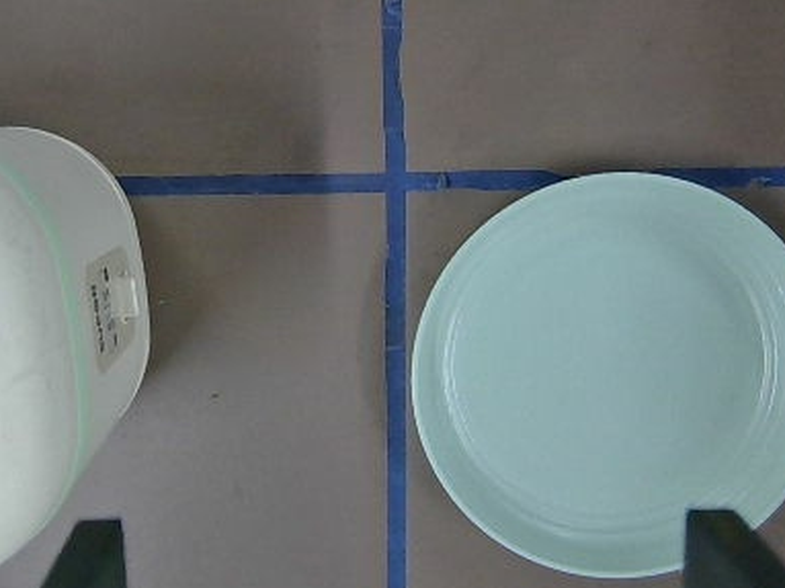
Q: How much do the fingers need to go left or right to get in line with the green plate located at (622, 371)? (Unit: cm)
A: right: 13.5 centimetres
Q: how far till the fingertips are even with the green plate
(Unit: cm)
A: around 31.5 centimetres
